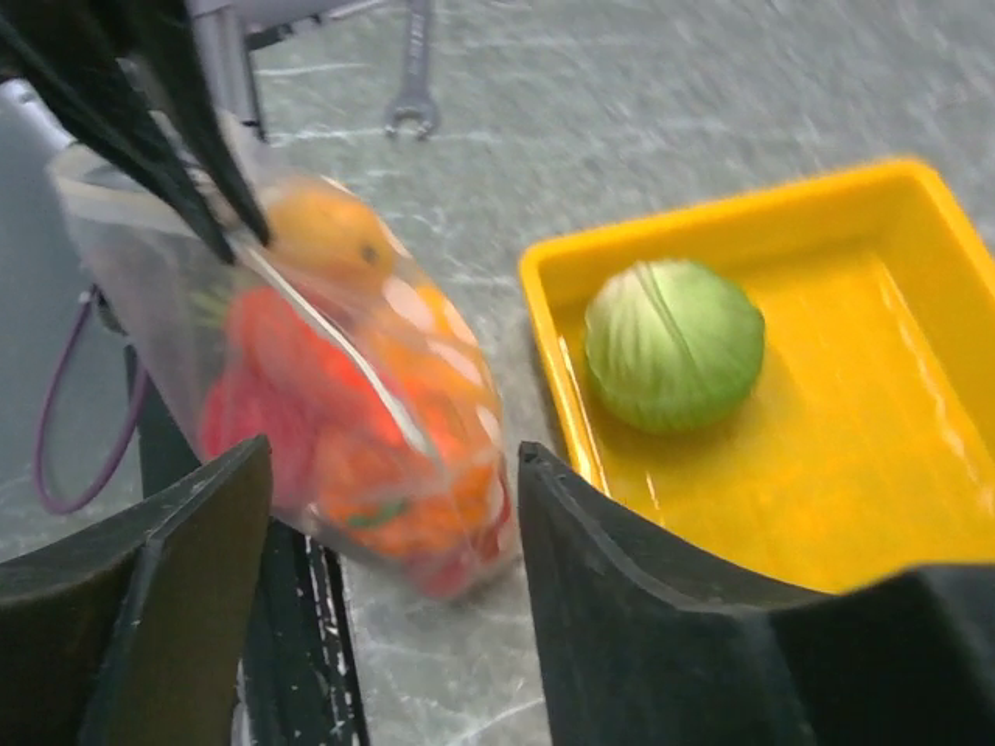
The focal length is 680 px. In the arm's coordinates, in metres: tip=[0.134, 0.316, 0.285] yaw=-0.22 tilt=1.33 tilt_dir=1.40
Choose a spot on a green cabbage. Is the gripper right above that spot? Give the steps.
Green cabbage: at (677, 325)
Going straight down, the gripper lands at: (498, 604)
Gap right in the image ≈ 0.106 m
Gap up in the image ≈ 0.127 m
Image right, in the arm's axes = (cos(yaw), sin(yaw)) = (cos(-0.22), sin(-0.22)) = (0.976, -0.218)
Image up, in the arm's axes = (-sin(yaw), cos(yaw)) = (0.218, 0.976)
Move = gap right × image right + gap up × image up = 0.106 × (0.976, -0.218) + 0.127 × (0.218, 0.976) = (0.131, 0.101) m
New position = tip + move = (0.134, 0.316) + (0.131, 0.101) = (0.265, 0.417) m
Distance to move = √(0.131² + 0.101²) = 0.165 m
Lined up (within 0.02 m)? 0.165 ≥ 0.02, so no
